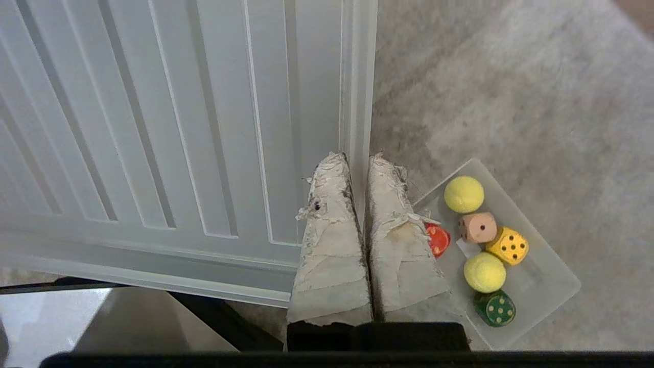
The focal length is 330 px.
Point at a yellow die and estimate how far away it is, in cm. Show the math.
Pixel: (508, 245)
Edges: (497, 238), (525, 256)
Apparent size = √((525 - 497)² + (256 - 238)²) = 33 px
Physical size ≈ 5.3 cm
Depth = focal length × physical size / apparent size = 330 × 5.3 / 33 = 53.0 cm
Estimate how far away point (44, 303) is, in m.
0.381
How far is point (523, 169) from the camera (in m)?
0.608
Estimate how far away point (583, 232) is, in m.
0.594
